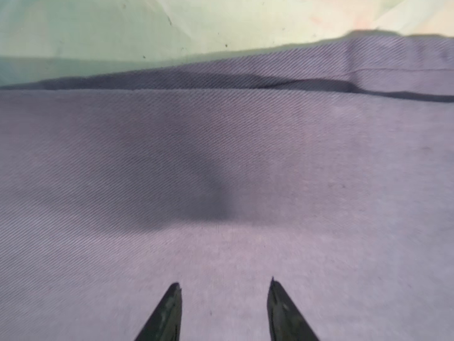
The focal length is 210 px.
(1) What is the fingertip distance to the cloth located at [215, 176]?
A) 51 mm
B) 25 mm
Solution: A
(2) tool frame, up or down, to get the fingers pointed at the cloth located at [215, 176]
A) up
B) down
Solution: A
